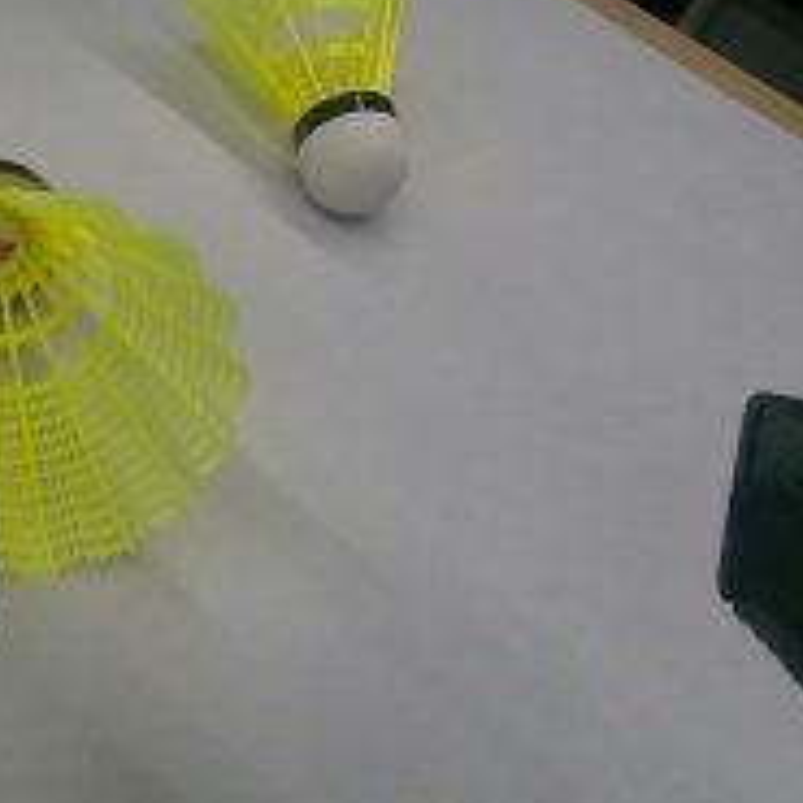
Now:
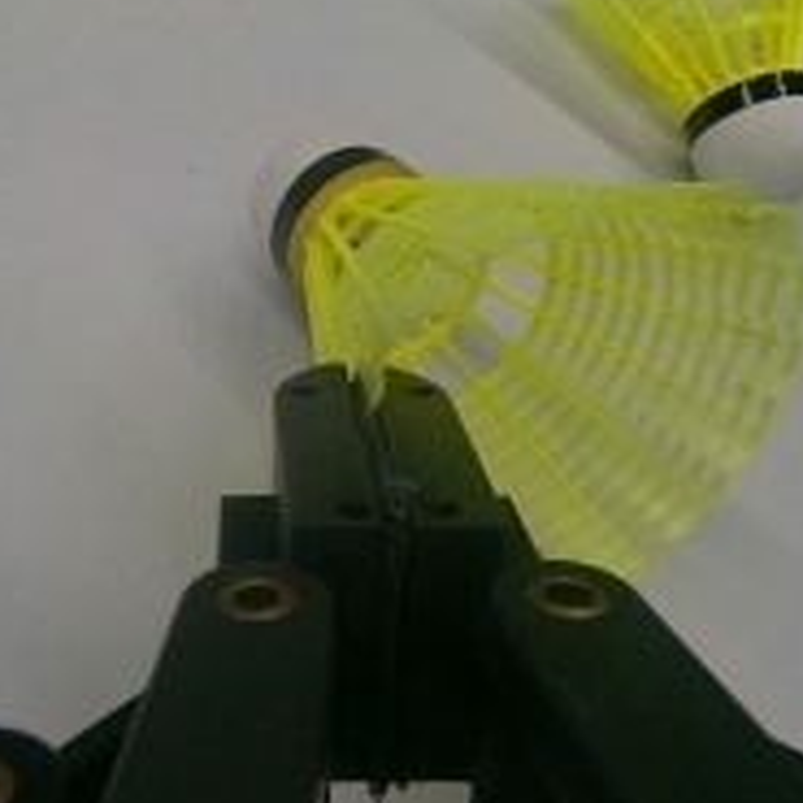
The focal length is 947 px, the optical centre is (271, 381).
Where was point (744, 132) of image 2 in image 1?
[332, 138]
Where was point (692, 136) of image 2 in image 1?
[297, 145]
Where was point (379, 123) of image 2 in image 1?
[20, 131]
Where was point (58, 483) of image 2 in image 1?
out of view
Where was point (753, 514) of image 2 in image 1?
[323, 451]
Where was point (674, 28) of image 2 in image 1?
[279, 55]
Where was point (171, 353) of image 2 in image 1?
out of view
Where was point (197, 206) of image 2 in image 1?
out of view
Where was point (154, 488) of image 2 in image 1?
out of view
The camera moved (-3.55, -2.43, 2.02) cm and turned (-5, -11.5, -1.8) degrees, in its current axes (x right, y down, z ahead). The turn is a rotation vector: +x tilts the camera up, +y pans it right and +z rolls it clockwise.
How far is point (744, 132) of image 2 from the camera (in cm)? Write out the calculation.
Match in image 1: (332, 138)
Lens distortion: small
With the camera's turn undone = (332, 138) rotated by (5, 11.5, 1.8) degrees = (542, 42)
Shift in x = 542 - 744 = -202 px
Pixels from centre = 542 - 271 = 271 px
Depth = (focal length · move right - pixels from centre · move ahead) / shift = (947 · (-3.55) - 271 · 2.02) / (-202) = (-3361.85 - 547.42) / (-202) = -3909.27 / (-202) = 19.4 cm
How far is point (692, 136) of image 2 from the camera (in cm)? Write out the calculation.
Match in image 1: (297, 145)
Lens distortion: small
With the camera's turn undone = (297, 145) rotated by (5, 11.5, 1.8) degrees = (504, 51)
Shift in x = 504 - 692 = -188 px
Pixels from centre = 504 - 271 = 233 px
Depth = (focal length · move right - pixels from centre · move ahead) / shift = (947 · (-3.55) - 233 · 2.02) / (-188) = (-3361.85 - 470.66) / (-188) = -3832.51 / (-188) = 20.4 cm
